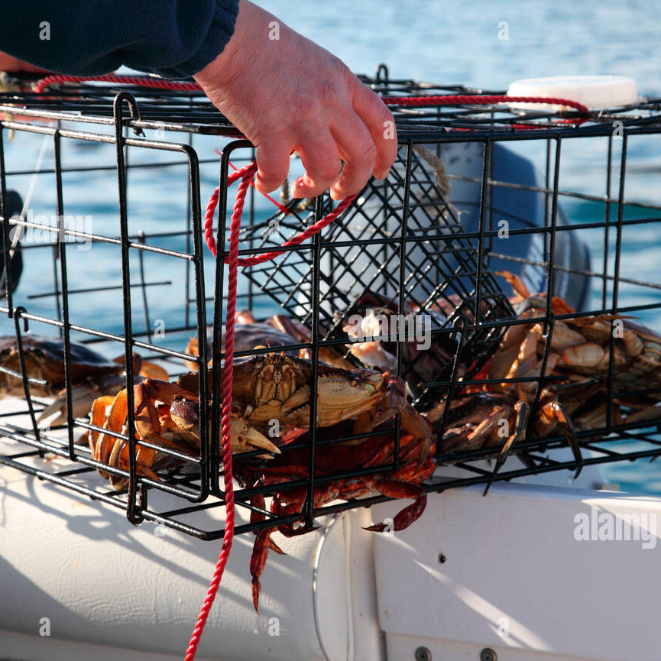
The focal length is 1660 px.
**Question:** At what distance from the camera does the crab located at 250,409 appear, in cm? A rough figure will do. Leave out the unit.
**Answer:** 121

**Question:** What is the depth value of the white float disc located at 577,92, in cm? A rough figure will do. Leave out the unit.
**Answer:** 154

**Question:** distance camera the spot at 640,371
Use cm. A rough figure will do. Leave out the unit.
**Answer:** 147

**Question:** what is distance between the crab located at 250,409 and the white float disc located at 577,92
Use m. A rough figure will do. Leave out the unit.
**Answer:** 0.52

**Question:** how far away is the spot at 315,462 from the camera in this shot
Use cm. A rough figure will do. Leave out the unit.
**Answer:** 123

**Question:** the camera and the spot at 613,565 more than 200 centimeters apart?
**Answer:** no

